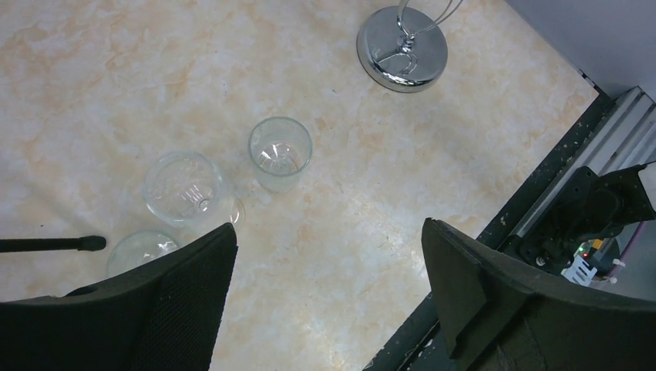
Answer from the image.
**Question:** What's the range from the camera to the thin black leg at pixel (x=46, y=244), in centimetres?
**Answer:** 34.5 cm or so.

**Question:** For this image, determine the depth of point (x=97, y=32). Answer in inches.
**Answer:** Depth: 18.2 in.

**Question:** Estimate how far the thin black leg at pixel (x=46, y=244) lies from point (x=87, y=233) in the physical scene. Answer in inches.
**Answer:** 2.2 in or so.

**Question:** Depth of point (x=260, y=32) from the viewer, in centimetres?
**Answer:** Estimated at 50.4 cm.

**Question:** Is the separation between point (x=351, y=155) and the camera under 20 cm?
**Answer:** no

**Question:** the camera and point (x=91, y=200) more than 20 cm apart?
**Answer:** yes

